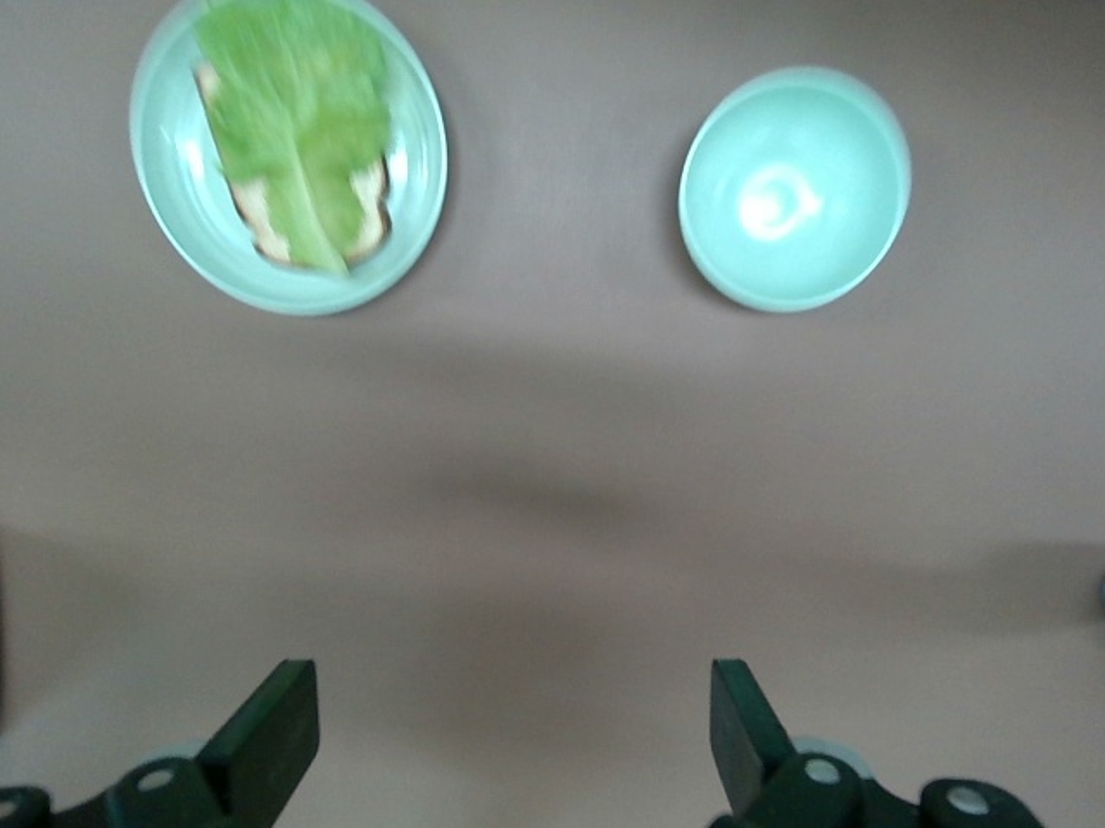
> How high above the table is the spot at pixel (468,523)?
around 0.0 inches
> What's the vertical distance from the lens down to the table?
around 18.7 inches
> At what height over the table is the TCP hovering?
around 13.0 inches
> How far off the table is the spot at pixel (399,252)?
around 0.6 inches
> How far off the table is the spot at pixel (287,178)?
around 1.5 inches
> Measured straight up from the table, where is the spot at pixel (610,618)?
around 0.0 inches
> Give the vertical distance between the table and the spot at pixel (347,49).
around 1.1 inches
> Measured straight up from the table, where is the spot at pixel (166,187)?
around 0.7 inches
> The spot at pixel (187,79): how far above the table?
around 0.6 inches
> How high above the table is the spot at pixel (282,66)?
around 1.3 inches
